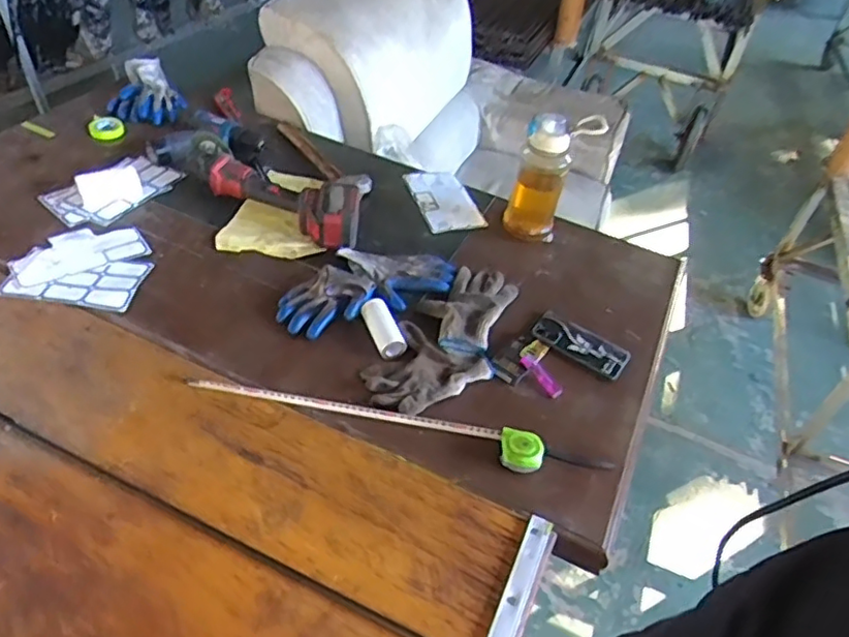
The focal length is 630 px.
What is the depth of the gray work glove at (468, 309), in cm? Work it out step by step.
Edges: (482, 269), (439, 344)
Actual size: about 14.4 cm
Size in pixels = sqrt((482 - 439)^2 + (344 - 269)^2) = 86 px
Depth = focal length * actual size / size in pixels = 630 * 14.4 / 86 = 105.5 cm
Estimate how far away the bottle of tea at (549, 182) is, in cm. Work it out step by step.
Edges: (592, 115), (527, 240)
Actual size: about 25.9 cm
Size in pixels = sqrt((592 - 527)^2 + (240 - 115)^2) = 141 px
Depth = focal length * actual size / size in pixels = 630 * 25.9 / 141 = 115.7 cm
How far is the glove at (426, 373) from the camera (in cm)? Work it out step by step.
Edges: (400, 326), (493, 373)
Actual size: about 15.7 cm
Size in pixels = sqrt((493 - 400)^2 + (373 - 326)^2) = 104 px
Depth = focal length * actual size / size in pixels = 630 * 15.7 / 104 = 95.1 cm
